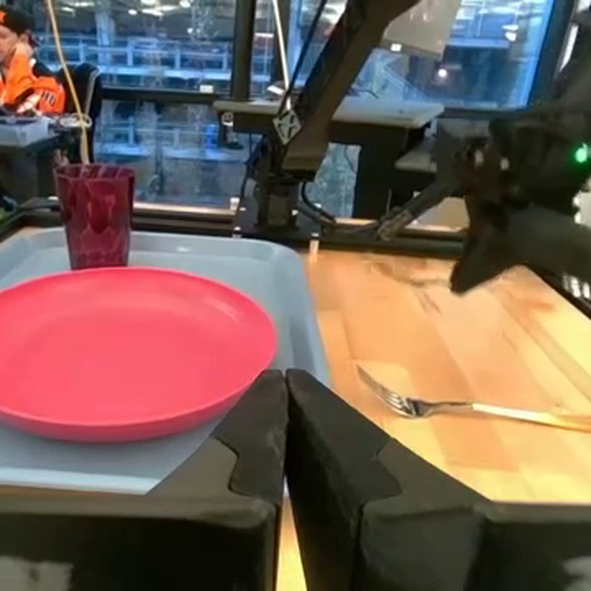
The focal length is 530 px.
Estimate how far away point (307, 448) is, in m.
0.080
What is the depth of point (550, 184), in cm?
38.5
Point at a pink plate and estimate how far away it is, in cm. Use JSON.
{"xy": [115, 353], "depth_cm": 46.4}
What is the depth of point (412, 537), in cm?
4.6
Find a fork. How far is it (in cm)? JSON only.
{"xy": [411, 407], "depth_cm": 42.0}
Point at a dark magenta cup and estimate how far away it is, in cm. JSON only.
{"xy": [92, 186], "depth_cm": 57.9}
